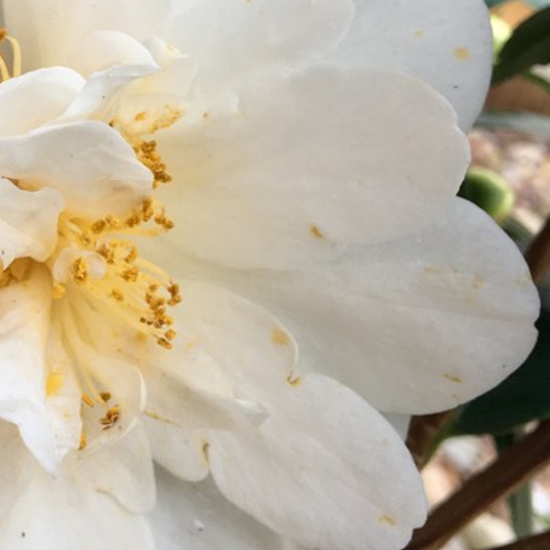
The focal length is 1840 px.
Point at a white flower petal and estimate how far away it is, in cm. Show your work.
Location: (412, 312)
Edges: (226, 283), (537, 306)
Apparent size = sqrt((537 - 226)^2 + (306 - 283)^2) = 312 px
Real size ≈ 3.9 cm
Depth = focal length * real size / apparent size = 1840 * 3.9 / 312 = 23.0 cm
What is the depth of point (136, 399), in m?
0.230
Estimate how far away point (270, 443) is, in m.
0.231
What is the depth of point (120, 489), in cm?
23.3
